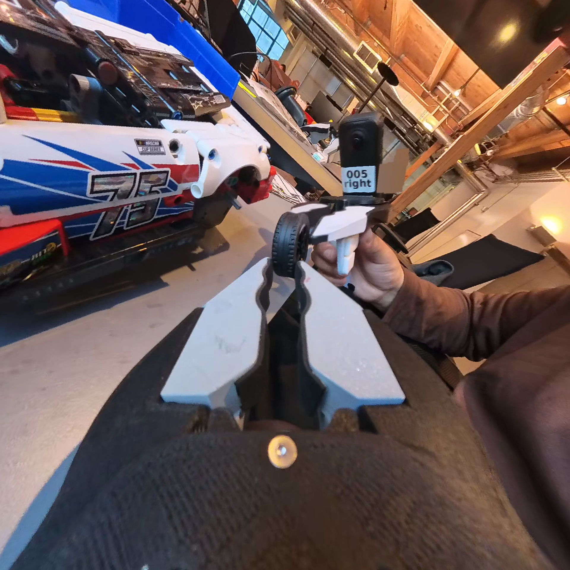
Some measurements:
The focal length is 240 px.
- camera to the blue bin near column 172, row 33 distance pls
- It's about 55.8 cm away.
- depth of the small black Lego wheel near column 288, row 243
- That's 14.1 cm.
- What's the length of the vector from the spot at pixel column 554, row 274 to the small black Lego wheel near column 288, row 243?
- roughly 614.6 cm
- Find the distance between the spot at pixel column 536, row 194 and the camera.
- That's 409.5 cm.
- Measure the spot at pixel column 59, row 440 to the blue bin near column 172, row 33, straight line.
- Looks like 81.8 cm.
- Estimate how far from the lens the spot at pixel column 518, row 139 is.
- 449.6 cm or so.
